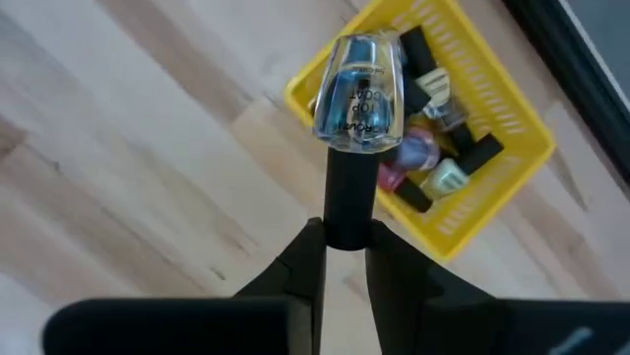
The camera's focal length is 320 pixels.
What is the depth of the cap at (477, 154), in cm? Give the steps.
Real size ≈ 2.9 cm
Edges: (460, 168), (496, 140)
Size in the image = √((496 - 460)² + (168 - 140)²) = 46 px
Depth = focal length × real size / size in the image = 320 × 2.9 / 46 = 20.2 cm
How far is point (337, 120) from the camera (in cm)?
9.2
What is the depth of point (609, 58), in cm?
27.3
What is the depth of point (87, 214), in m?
0.22
